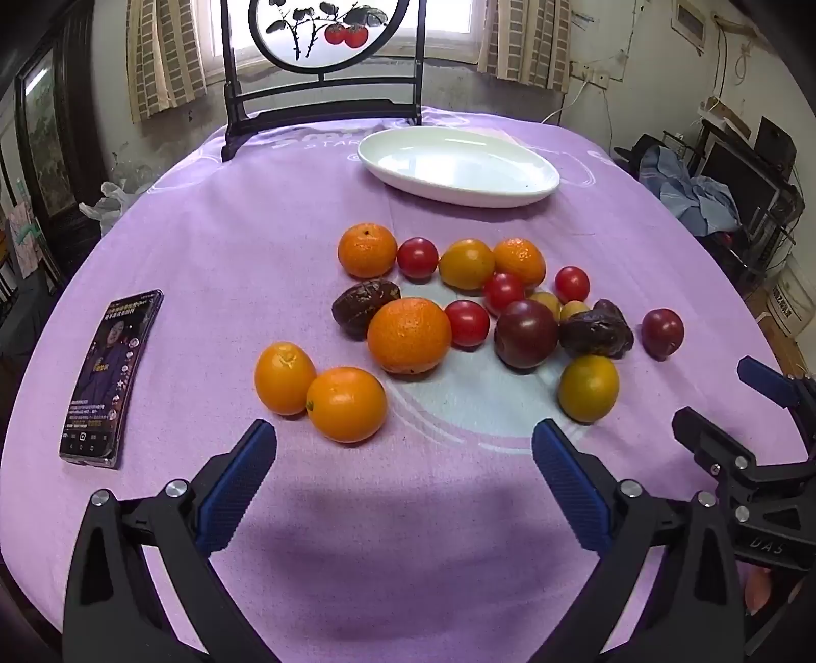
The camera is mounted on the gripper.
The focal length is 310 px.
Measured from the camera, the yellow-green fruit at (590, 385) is 0.14 metres away.
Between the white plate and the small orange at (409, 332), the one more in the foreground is the small orange.
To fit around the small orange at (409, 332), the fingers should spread 0.04 metres.
